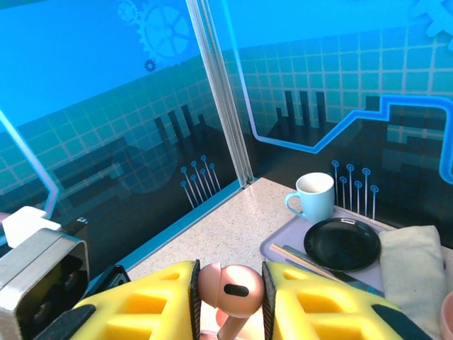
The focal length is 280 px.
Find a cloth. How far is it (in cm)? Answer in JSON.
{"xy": [414, 276], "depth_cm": 46.8}
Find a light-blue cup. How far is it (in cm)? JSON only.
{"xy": [315, 193], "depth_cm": 60.9}
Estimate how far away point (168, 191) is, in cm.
80.3
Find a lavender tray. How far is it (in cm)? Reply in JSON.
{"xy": [291, 234], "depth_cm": 65.7}
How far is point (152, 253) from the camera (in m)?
0.740
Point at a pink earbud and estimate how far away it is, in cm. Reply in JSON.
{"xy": [231, 288], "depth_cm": 8.2}
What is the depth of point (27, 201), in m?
0.592
